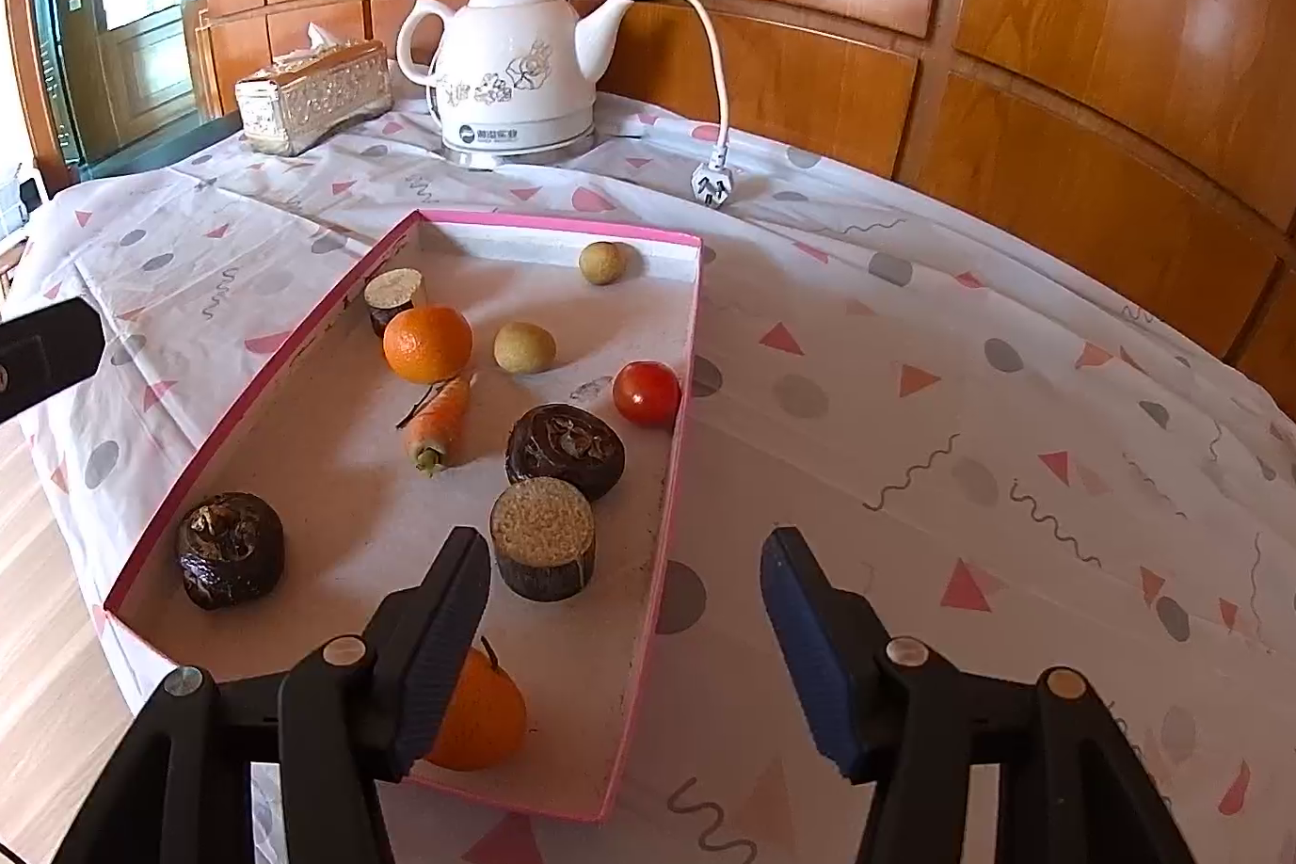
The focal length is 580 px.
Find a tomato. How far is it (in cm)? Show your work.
Position in the image: (644, 391)
Opposite edges: (611, 389), (679, 397)
Size in pixels = sqrt((679 - 611)^2 + (397 - 389)^2) = 68 px
True size: about 2.9 cm
Depth = focal length * true size / size in pixels = 580 * 2.9 / 68 = 24.7 cm
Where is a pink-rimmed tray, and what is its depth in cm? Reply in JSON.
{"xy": [309, 438], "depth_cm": 23.7}
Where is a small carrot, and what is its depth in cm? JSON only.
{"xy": [435, 429], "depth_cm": 22.2}
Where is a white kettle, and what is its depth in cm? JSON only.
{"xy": [519, 63], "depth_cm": 42.3}
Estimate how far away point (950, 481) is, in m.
0.249
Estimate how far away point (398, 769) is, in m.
0.058
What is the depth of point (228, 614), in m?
0.169
